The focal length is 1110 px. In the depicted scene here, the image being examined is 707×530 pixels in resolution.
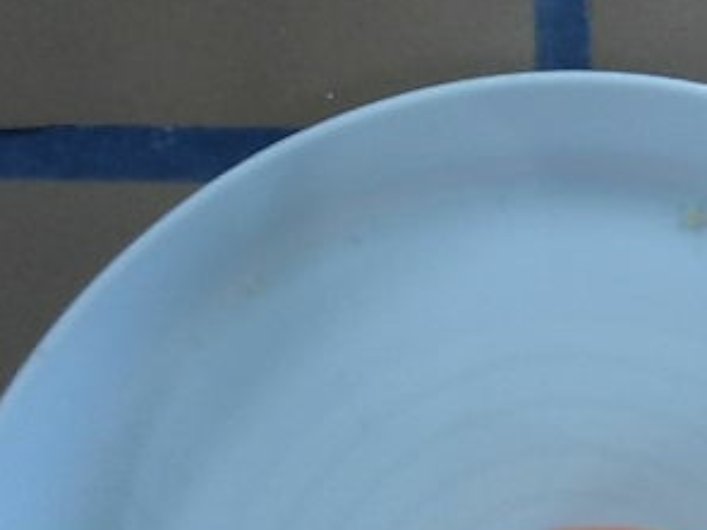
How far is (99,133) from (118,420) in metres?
0.050

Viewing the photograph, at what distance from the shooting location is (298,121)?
7.51 inches

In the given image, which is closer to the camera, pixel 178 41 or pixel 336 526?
pixel 336 526

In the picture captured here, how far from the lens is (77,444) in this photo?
17.4 cm

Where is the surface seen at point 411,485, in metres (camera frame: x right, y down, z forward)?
(0.009, 0.034, 0.175)

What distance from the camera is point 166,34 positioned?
196mm

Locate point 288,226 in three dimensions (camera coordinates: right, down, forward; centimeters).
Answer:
(-1.0, -0.6, 17.3)

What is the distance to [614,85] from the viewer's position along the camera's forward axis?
0.165m

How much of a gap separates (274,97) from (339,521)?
71 mm

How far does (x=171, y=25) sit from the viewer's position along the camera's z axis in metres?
0.196

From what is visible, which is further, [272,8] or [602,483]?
[272,8]

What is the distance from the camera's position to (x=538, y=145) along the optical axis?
0.171 meters

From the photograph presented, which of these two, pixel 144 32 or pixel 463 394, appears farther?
pixel 144 32

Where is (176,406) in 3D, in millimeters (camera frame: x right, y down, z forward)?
(-27, 21, 177)

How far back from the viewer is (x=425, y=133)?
0.170 metres

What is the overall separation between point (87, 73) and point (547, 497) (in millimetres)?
105

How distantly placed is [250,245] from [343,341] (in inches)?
0.83

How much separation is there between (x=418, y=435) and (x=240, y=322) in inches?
1.28

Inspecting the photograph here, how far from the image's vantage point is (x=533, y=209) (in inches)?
6.86

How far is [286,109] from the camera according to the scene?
0.191 meters

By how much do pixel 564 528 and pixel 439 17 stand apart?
0.287 feet
